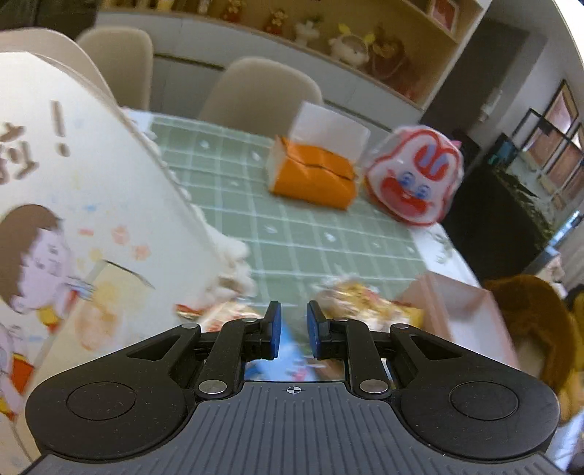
Input: At which pixel can you see the orange tissue pack, and how far away, in cm?
Output: <313, 175>, 43.3cm
Input: Locate the red-white rabbit-face bag and estimate the distance from the camera (cm).
Output: <412, 179>, 51.3cm
Input: Give the pixel coordinates of a large white printed bag.
Output: <91, 204>
